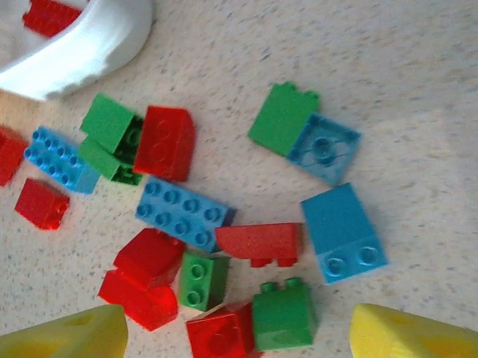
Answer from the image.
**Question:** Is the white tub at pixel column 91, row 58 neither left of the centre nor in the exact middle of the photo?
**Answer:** no

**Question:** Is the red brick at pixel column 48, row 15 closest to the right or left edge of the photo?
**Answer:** left

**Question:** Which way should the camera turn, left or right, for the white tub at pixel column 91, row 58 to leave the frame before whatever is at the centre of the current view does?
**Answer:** right

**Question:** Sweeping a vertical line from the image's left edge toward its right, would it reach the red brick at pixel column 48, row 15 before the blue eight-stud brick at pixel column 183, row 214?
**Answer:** yes

